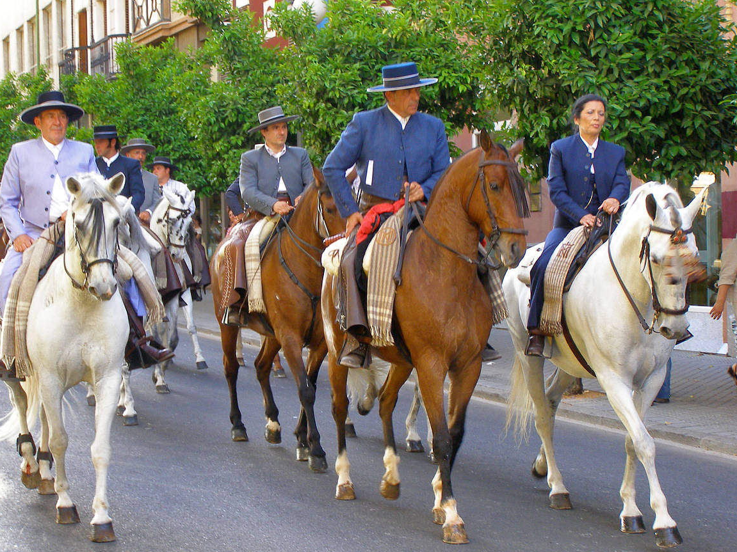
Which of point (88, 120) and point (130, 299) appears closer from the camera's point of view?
point (130, 299)

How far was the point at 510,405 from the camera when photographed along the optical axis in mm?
7518

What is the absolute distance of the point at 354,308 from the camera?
20.6ft

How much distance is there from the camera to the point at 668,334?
5.55 metres

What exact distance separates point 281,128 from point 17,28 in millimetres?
44860

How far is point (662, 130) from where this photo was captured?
34.1 feet

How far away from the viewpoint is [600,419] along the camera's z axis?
31.6ft

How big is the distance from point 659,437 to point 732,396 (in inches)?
90.5

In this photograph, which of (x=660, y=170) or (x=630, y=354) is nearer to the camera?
(x=630, y=354)

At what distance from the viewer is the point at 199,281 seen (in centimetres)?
1305

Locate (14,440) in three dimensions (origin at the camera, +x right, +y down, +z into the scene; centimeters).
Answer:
(-306, 142, 834)

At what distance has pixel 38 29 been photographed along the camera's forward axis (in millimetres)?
45606

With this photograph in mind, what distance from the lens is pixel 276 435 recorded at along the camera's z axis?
8486mm

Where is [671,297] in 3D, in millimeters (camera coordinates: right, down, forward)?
(1723, 120, 5510)

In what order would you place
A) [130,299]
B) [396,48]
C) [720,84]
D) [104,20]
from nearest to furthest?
1. [130,299]
2. [720,84]
3. [396,48]
4. [104,20]

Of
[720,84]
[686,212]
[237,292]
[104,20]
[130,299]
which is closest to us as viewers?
[686,212]

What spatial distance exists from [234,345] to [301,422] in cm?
141

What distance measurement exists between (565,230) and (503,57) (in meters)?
4.34

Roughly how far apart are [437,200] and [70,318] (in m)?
2.43

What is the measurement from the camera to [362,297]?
252 inches

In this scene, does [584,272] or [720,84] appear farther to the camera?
[720,84]

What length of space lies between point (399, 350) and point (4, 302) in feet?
8.98

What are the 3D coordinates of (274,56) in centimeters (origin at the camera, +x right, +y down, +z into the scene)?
(-185, -432, 1897)
